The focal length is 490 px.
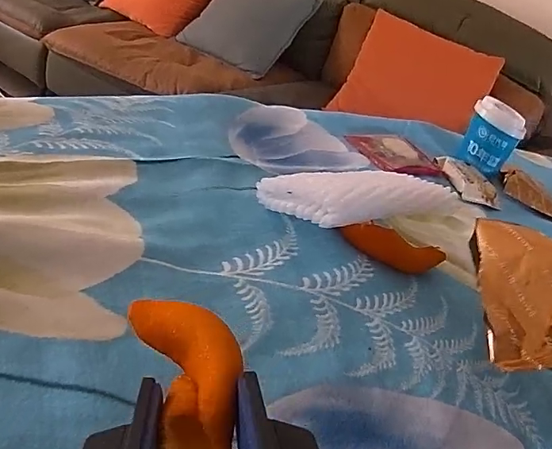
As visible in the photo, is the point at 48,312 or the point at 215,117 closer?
the point at 48,312

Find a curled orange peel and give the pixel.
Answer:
[197,379]

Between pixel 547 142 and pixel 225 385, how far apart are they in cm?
160.8

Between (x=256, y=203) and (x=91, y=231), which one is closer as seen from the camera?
(x=91, y=231)

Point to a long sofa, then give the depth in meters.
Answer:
(315, 38), 1.501 meters

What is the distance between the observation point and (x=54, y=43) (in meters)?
1.402

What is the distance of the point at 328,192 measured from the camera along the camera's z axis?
270 millimetres

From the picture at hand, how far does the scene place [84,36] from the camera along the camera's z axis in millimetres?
1408

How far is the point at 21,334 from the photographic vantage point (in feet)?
0.529

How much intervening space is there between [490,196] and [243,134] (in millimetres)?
239

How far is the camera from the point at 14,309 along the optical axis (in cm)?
16.8

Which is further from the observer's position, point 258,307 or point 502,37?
point 502,37

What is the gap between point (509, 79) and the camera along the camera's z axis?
1.314 meters

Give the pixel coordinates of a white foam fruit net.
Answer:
(358, 201)

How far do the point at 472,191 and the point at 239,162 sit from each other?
22.2 cm

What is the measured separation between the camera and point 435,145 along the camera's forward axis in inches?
18.64

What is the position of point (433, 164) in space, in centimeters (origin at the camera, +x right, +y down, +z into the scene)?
(14.8, -5.7, 43.5)

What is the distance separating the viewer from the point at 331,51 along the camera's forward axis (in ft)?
4.967

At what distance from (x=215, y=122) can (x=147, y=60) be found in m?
1.115

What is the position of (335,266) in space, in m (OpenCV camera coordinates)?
(0.033, 0.022, 0.262)
